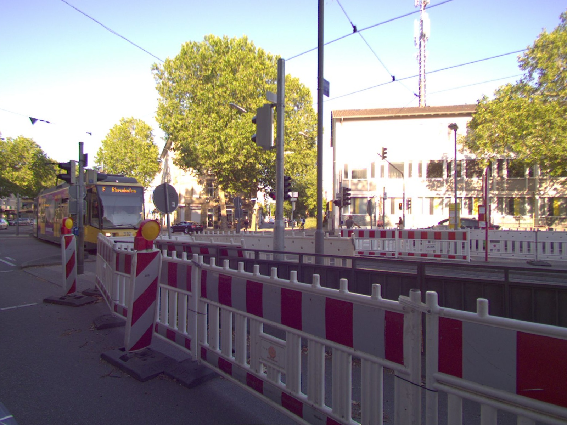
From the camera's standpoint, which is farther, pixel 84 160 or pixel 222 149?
pixel 222 149

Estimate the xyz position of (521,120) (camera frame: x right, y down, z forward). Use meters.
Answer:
(18.86, -7.14, 29.72)

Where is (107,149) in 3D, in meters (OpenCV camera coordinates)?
(-30.30, -10.45, 58.67)

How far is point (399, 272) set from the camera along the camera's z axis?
34.3 ft

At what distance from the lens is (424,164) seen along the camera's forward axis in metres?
37.7

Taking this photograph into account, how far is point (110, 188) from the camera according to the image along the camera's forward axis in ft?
47.7

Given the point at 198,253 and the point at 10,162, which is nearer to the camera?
the point at 198,253

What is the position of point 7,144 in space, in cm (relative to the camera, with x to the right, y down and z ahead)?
(-4995, -1191, 6031)

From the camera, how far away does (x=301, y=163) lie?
152 feet

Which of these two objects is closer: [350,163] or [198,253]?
[198,253]

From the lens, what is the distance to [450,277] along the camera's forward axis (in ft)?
31.2

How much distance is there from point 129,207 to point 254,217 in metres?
35.2

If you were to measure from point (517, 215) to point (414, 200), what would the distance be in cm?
993

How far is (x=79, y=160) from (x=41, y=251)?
9.58 m

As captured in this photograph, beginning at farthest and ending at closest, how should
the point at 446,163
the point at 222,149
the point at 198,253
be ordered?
the point at 446,163, the point at 222,149, the point at 198,253

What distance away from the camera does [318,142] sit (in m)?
4.50

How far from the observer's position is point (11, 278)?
8.25 meters

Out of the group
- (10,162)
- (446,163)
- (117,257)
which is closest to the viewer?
(117,257)

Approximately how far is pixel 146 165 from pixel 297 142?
25.1 m

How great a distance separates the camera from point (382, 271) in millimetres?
10643

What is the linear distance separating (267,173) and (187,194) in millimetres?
14885

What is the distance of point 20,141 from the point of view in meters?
61.4

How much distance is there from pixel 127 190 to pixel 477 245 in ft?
45.3
